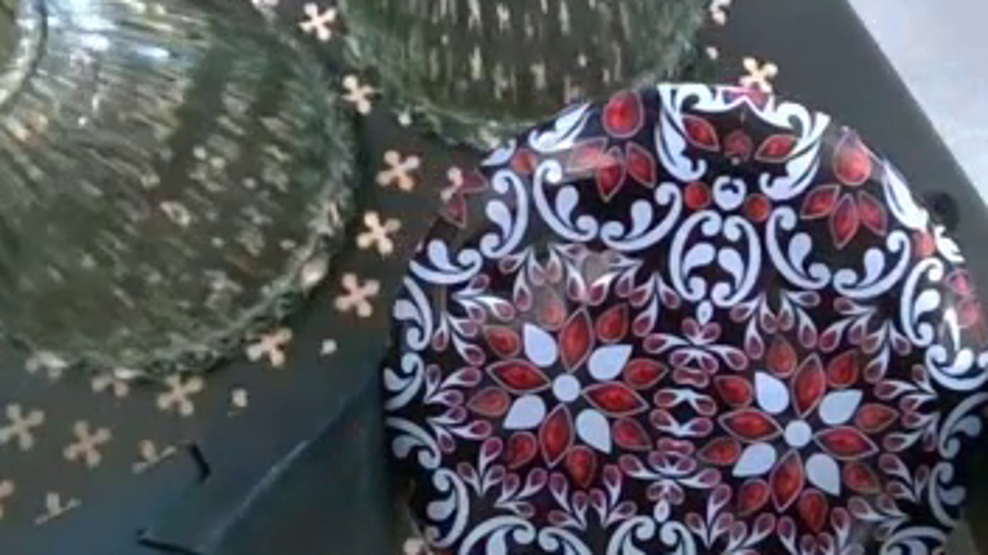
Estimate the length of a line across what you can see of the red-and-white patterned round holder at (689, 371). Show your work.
True size ≈ 5.9 cm
Edge pixels: (400, 295), (960, 471)
Apparent size = √((960 − 400)² + (471 − 295)²) = 587 px
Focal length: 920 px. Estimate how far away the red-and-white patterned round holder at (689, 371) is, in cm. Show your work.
Distance from the camera = focal length × true size / apparent size = 920 × 5.9 / 587 = 9.2 cm
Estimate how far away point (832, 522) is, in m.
0.091
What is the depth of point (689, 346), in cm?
9.2
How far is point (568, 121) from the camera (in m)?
0.092
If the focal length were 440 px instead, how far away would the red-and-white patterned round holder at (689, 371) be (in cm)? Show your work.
Distance from the camera = focal length × true size / apparent size = 440 × 5.9 / 587 = 4.4 cm
